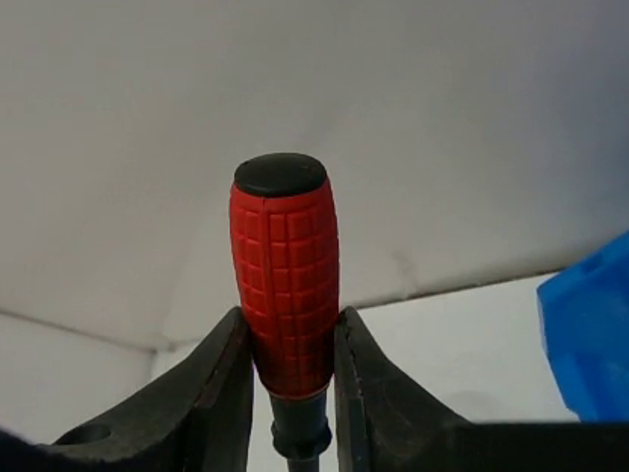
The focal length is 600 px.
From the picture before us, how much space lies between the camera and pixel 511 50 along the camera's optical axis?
245 mm

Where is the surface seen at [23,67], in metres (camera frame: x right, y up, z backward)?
(-0.153, 0.088, -0.313)

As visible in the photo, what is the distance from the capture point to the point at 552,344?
13.08 inches

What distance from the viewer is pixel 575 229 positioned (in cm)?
37.4

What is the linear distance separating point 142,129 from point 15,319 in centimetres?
63.2

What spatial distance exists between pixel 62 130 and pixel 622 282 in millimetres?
328

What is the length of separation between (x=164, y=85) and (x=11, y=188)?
0.737 feet

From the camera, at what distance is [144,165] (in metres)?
0.39

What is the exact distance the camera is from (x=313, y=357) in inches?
5.35

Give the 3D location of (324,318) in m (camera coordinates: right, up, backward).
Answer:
(0.002, -0.018, -0.133)

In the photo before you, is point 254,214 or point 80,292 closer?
point 254,214

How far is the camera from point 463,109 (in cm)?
28.6

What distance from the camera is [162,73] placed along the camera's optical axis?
0.980 feet

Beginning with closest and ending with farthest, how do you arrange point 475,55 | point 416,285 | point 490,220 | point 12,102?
1. point 475,55
2. point 12,102
3. point 490,220
4. point 416,285

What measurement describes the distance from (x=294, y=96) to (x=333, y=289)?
18.5 cm

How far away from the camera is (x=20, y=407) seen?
2.755 ft

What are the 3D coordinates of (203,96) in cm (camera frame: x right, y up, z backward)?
(-5.8, 7.2, -31.1)

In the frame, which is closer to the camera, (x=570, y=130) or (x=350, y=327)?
(x=350, y=327)

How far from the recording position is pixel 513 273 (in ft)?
1.47

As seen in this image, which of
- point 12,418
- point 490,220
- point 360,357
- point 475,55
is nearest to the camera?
point 360,357

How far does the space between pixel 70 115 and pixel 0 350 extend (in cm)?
61.9

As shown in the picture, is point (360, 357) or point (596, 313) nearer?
point (360, 357)

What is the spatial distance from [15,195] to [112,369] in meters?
0.52
